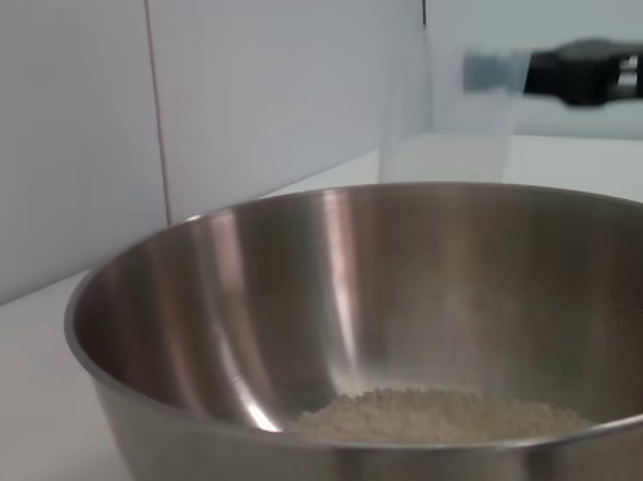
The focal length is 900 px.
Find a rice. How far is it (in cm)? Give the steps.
Position in the image: (379, 416)
Edges: (300, 417), (579, 417)
Size in pixels = 579 − 300 = 279 px
Physical size ≈ 10.7 cm
Depth = focal length × physical size / size in pixels = 900 × 10.7 / 279 = 34.5 cm
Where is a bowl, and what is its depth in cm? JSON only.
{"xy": [594, 305], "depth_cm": 34.4}
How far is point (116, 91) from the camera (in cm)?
60.7
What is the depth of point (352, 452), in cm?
19.4
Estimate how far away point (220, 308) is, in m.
0.361
